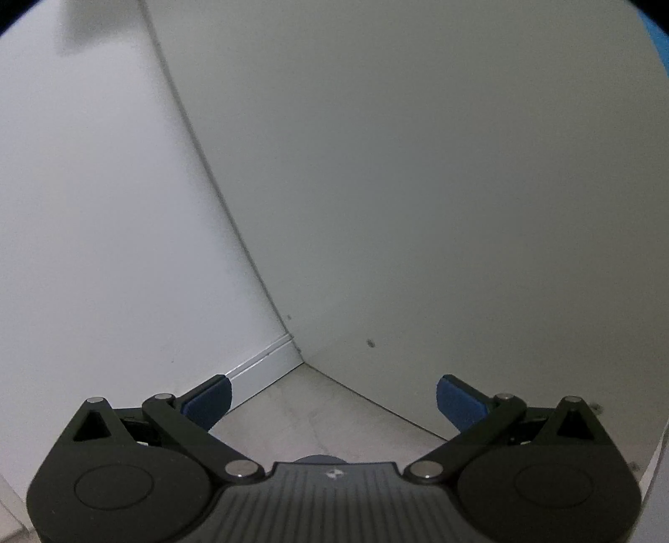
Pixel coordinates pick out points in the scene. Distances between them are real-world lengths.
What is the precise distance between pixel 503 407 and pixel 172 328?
1.908 ft

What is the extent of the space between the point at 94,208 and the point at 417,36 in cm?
58.6

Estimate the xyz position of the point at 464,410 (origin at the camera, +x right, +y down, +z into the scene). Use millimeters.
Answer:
(46, 48, 96)

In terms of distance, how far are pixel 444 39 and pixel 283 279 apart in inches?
15.89

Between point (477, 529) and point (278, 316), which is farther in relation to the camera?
point (278, 316)

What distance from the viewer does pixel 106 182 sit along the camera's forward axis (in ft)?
1.52

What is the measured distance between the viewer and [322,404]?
0.47 metres

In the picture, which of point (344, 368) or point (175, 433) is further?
point (344, 368)

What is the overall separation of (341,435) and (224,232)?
0.42m

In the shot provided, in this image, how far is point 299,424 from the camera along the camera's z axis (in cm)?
44.6

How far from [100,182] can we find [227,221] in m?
0.28

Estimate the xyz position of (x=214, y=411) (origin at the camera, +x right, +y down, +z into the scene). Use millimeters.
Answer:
(-45, 51, 102)

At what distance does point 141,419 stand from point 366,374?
35.4 cm

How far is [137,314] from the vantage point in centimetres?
49.7

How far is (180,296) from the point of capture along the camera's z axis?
53.9 centimetres

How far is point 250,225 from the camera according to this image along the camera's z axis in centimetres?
48.8

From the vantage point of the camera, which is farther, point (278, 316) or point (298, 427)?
point (278, 316)

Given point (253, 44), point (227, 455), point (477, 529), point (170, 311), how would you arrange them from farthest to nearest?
point (170, 311) → point (253, 44) → point (227, 455) → point (477, 529)

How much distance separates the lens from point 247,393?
1.908ft

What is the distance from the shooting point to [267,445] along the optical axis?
42.0 centimetres

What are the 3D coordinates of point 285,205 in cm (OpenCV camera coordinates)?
(-5.9, -8.1, 36.9)

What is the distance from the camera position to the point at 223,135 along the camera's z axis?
421 mm

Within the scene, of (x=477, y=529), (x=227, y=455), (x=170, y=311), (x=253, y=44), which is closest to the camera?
(x=477, y=529)
